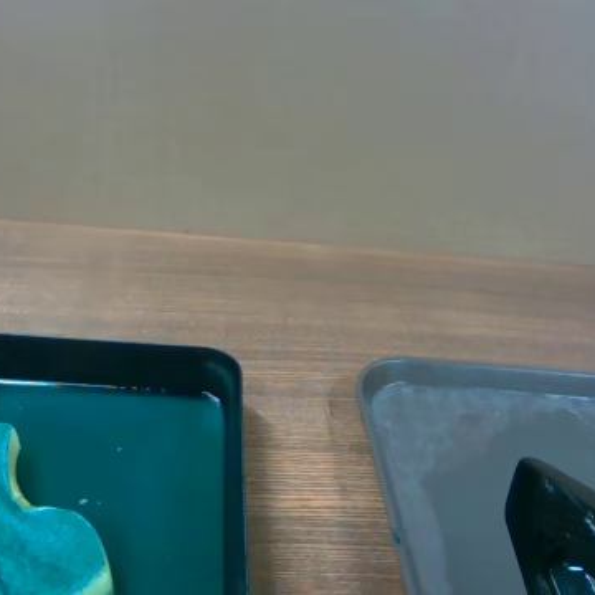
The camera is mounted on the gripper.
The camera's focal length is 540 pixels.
Query: how far is the green sponge near column 40, row 552 in front of gripper along the direction its pointing
In cm, please.
Result: 8.4 centimetres
Query: Is the small black glossy tray near column 121, row 410 less than 10 centimetres from the gripper's fingertips? Answer yes or no.
Result: No
Query: Before approaching the green sponge near column 40, row 552, how far must I move horizontally and vertically to be lined up? In cm, please.
Result: 8.4 centimetres to the left / 12.3 centimetres down
